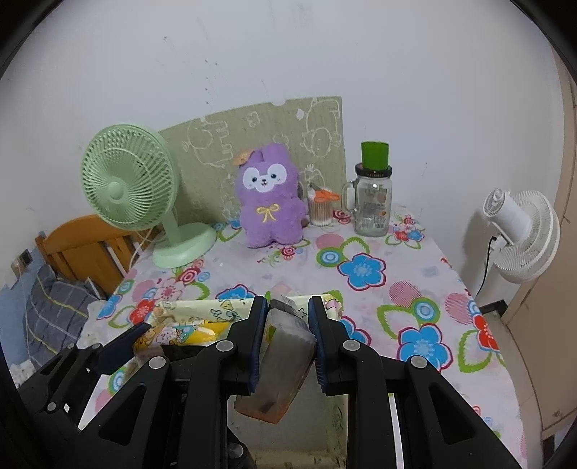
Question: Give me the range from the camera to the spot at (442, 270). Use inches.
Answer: Around 12.7 in.

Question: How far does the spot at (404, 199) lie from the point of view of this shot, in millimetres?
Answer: Around 531 mm.

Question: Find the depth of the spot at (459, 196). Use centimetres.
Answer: Around 50.5 cm.

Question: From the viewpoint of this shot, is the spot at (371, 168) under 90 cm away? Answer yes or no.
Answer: Yes.

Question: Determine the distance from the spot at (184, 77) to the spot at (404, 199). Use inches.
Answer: Around 25.2 in.

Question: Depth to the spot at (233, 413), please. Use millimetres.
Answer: Around 188 mm.

